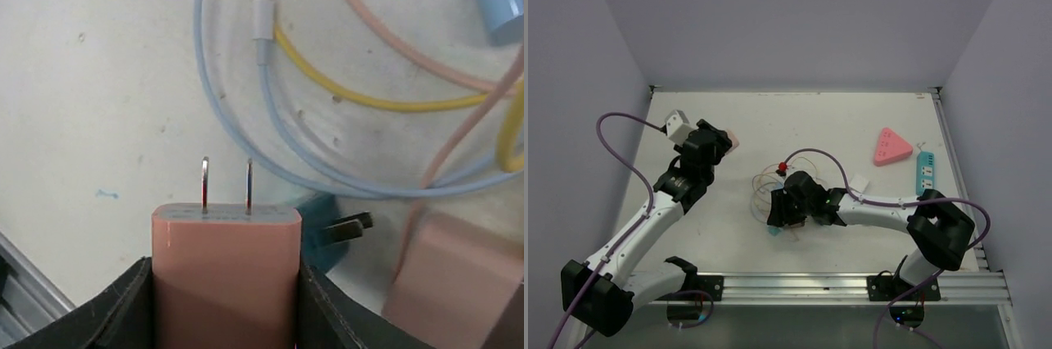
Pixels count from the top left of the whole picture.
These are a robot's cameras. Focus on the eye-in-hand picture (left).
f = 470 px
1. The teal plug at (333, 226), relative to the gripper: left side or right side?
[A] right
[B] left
A
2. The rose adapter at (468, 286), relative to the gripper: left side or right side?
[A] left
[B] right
B
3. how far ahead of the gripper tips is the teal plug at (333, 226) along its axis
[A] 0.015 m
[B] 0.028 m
B
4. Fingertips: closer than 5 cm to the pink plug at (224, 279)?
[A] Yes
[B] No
A
